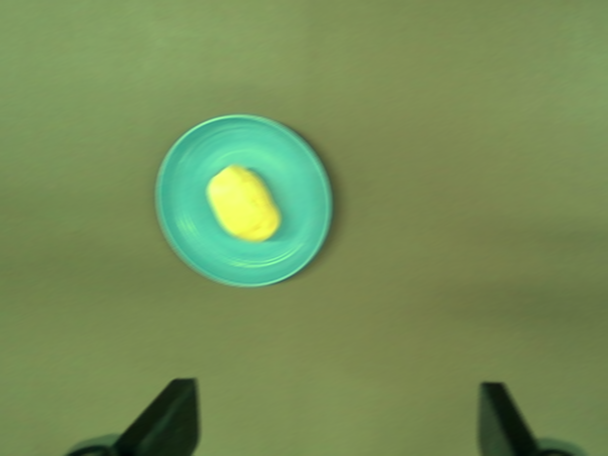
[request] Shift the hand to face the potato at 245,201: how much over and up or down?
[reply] left 12.5 cm, up 3.6 cm
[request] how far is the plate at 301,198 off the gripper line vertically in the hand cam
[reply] up 3.7 cm
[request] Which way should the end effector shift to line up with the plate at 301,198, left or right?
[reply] left
